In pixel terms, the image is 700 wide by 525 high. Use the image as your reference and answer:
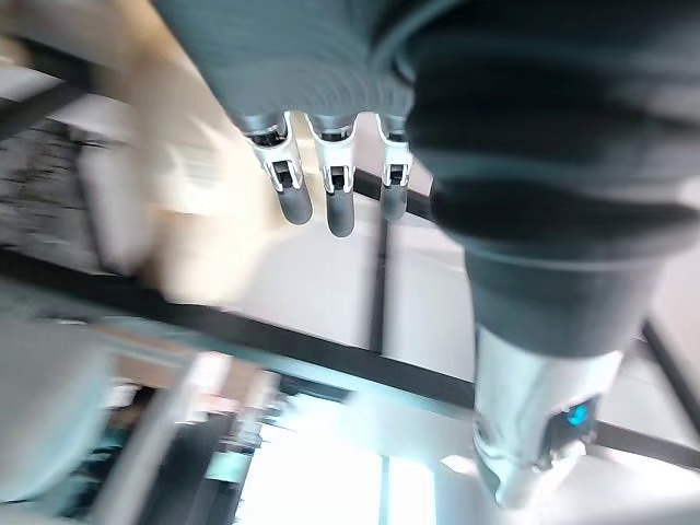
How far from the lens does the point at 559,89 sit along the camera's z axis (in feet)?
0.133

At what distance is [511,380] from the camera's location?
2.53 inches

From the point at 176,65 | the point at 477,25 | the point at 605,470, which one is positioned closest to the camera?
the point at 477,25

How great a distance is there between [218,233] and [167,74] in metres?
0.086

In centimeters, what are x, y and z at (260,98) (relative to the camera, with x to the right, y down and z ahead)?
(-2.1, -3.7, 7.1)

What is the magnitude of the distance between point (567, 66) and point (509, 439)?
0.064 meters

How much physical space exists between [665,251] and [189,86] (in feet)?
0.656

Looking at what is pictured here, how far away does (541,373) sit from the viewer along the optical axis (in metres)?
0.060

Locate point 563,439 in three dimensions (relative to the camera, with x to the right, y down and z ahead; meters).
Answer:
(0.037, 0.030, 0.060)

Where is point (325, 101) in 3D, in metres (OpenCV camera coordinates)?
(-0.007, -0.035, 0.067)

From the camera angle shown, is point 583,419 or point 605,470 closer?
point 583,419

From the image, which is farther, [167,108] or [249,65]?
[167,108]

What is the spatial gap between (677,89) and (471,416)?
238 millimetres

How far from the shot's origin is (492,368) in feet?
0.217

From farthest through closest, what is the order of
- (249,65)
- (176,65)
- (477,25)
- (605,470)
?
(605,470), (176,65), (249,65), (477,25)

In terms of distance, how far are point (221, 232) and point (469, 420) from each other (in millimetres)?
217

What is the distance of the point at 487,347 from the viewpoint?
0.064 meters

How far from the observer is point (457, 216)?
0.054m

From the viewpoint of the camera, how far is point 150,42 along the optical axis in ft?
0.563

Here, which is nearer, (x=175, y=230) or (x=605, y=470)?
(x=175, y=230)

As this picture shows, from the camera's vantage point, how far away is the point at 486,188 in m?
0.051

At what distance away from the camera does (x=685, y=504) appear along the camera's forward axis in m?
0.298

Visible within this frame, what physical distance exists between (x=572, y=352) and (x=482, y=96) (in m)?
0.043
